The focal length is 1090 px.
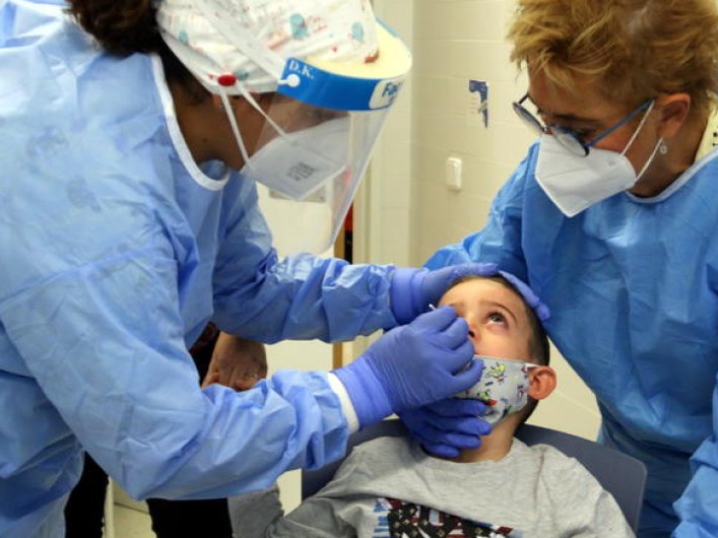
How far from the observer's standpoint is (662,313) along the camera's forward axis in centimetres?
154

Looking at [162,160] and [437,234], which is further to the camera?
[437,234]

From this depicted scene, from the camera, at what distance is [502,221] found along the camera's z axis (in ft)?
6.20

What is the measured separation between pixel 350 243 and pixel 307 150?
129 inches

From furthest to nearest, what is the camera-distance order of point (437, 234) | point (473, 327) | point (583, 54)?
1. point (437, 234)
2. point (473, 327)
3. point (583, 54)

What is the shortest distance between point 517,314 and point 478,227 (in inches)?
78.6

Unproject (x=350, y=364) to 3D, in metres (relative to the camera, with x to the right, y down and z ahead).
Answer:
(-0.01, 0.13, 1.53)

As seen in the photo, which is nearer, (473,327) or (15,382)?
(15,382)

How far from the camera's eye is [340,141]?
1361 millimetres

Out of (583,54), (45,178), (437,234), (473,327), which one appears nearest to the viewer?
(45,178)

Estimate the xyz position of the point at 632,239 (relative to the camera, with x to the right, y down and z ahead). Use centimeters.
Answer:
(40, -4, 158)

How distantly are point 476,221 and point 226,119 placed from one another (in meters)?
2.53

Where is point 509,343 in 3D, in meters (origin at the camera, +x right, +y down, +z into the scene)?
(0.24, 0.12, 1.75)

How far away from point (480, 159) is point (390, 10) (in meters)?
0.94

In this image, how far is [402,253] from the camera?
4.55 meters

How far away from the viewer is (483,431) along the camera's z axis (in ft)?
5.49

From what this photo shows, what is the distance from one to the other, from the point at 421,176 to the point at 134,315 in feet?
10.6

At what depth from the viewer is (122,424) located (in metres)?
1.22

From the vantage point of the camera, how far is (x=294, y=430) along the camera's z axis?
4.47ft

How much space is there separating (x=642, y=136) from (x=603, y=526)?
562 millimetres

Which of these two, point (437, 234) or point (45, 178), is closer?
point (45, 178)

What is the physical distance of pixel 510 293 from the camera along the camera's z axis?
1752mm

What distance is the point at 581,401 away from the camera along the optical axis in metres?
3.10
